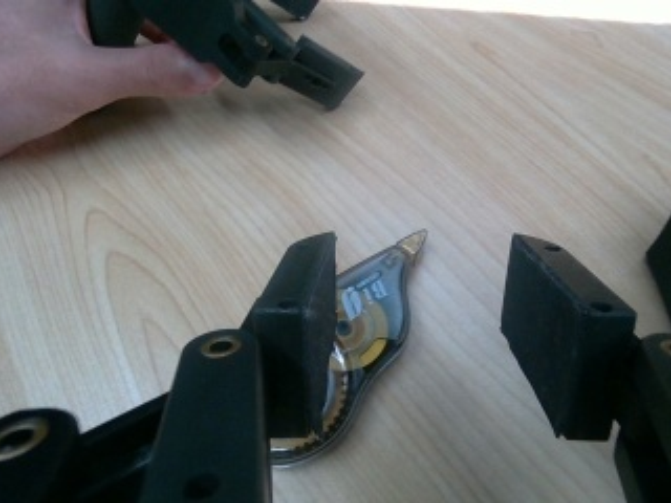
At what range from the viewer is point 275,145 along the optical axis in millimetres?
230

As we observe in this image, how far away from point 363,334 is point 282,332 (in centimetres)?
8.6

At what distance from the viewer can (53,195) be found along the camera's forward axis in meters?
0.225

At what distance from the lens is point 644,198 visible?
0.194 meters

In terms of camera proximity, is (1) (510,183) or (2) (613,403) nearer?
(2) (613,403)

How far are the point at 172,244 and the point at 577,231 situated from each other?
0.175 m

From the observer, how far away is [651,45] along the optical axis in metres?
0.250

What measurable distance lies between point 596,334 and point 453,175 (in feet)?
0.491

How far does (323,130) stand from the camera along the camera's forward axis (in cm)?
23.3

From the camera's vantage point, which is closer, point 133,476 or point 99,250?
point 133,476

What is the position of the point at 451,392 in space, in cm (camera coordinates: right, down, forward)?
(4.1, 5.0, 15.8)

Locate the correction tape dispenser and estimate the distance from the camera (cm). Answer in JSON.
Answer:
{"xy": [370, 346], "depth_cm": 15.7}

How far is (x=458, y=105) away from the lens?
0.235 metres

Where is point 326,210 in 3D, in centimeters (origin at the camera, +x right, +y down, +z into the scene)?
(-0.4, -1.8, 20.6)

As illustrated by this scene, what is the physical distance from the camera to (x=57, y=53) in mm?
197

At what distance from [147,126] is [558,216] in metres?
0.208

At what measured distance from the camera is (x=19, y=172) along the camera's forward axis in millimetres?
235

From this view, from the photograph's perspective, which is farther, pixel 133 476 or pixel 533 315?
pixel 533 315
